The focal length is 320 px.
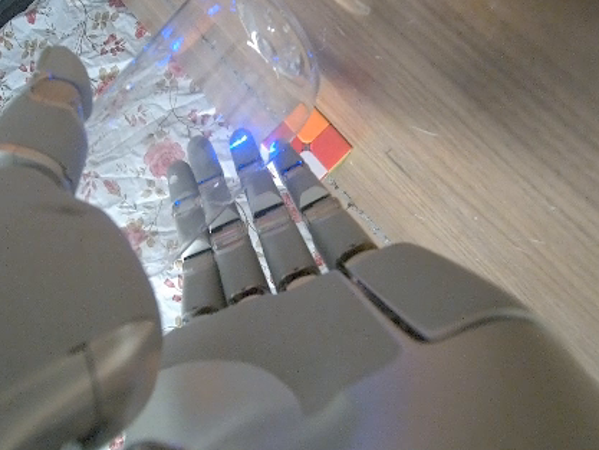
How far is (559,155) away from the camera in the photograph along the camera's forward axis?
132 mm

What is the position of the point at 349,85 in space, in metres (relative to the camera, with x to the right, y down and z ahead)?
(0.027, -0.076, 0.199)

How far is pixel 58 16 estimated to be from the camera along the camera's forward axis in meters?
0.622

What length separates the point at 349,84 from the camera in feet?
0.648

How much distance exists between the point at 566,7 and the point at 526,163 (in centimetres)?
5.9

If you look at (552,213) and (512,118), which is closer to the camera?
(512,118)

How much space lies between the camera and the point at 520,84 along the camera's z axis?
122mm

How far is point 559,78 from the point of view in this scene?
0.366 ft

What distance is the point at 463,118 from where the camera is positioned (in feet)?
0.499

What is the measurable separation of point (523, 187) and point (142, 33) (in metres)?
0.725

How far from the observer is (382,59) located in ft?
0.532

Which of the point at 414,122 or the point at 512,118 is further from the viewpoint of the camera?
the point at 414,122

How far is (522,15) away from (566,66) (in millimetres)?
19

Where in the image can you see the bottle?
(224, 48)

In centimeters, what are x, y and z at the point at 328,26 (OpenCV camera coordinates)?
(1.3, -9.6, 17.4)

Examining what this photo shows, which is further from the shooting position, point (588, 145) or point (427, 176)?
point (427, 176)

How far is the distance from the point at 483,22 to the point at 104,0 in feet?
2.654

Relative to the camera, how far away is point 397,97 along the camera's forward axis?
17.5cm
